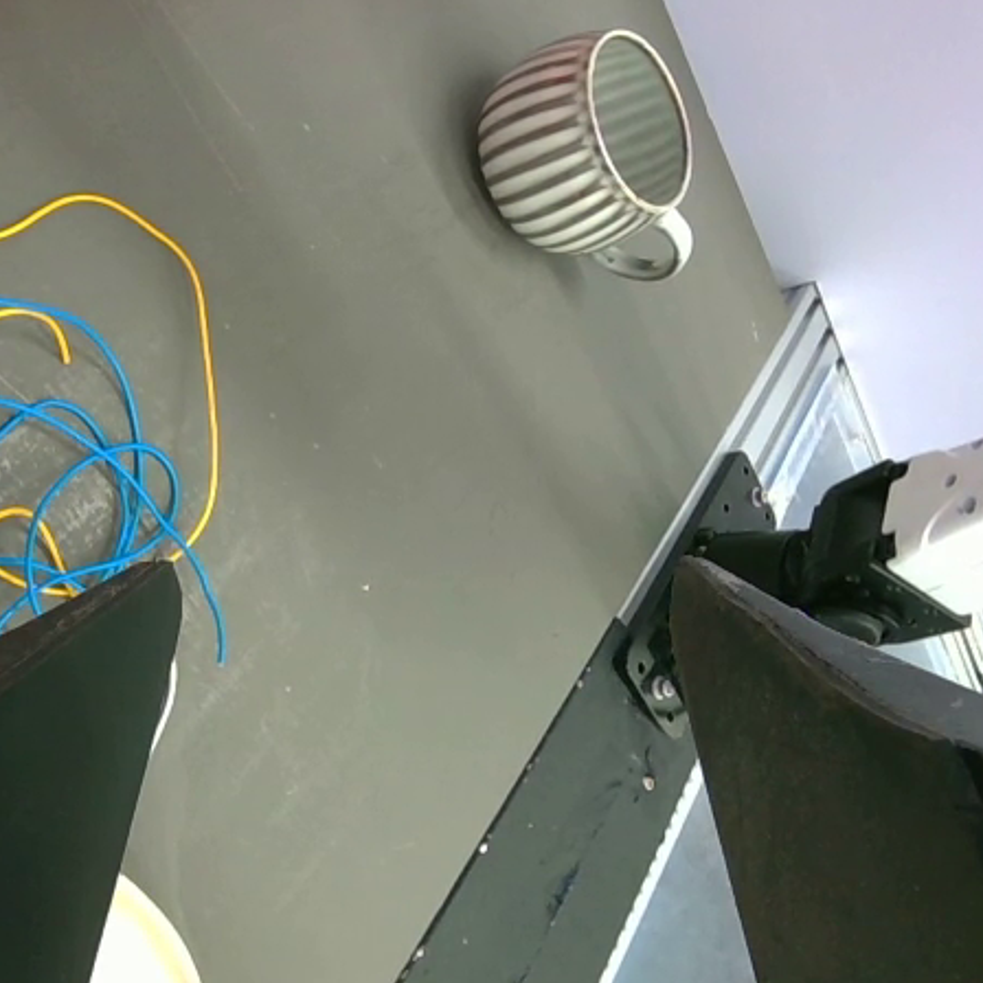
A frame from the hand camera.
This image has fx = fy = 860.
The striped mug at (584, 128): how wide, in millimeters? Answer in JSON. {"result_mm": 109}
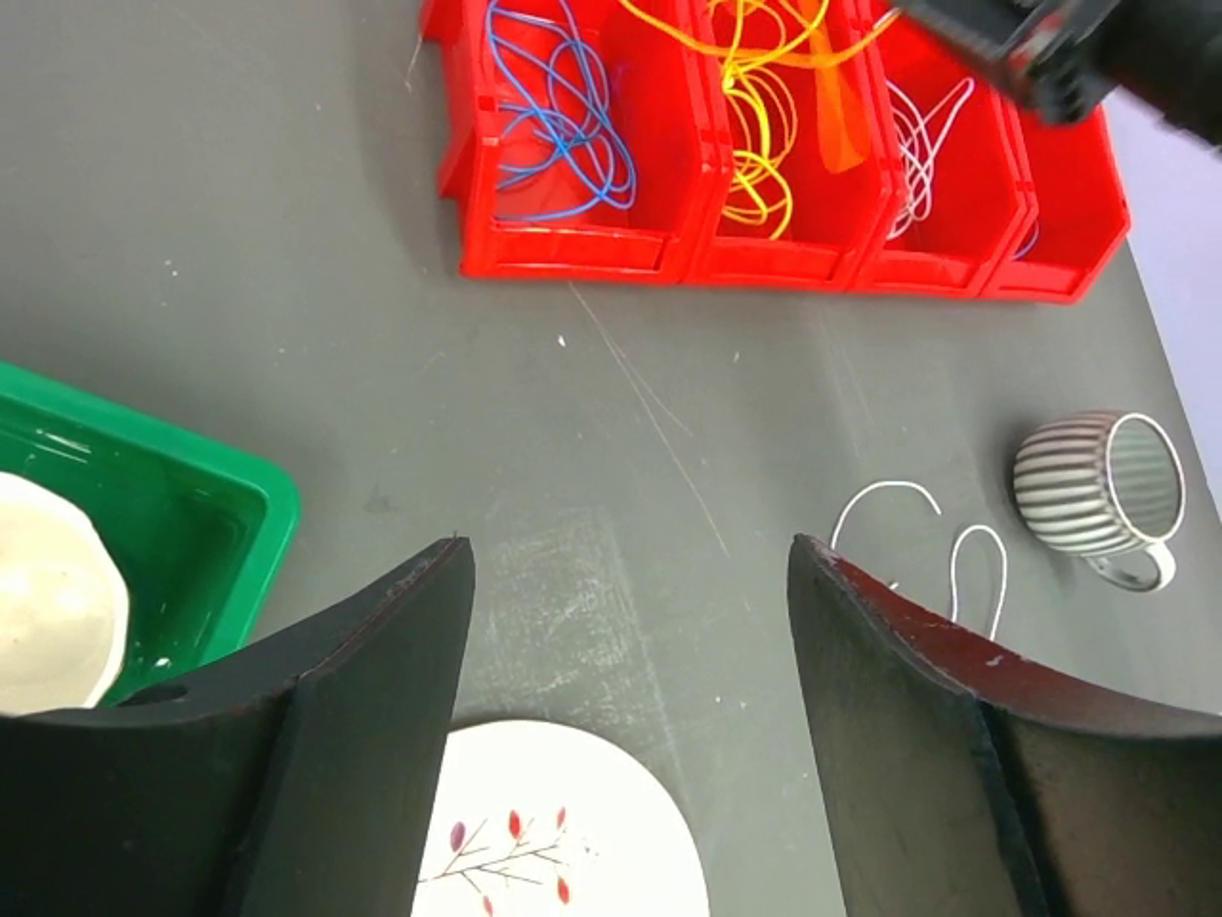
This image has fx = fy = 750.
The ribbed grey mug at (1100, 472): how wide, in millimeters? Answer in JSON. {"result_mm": 109}
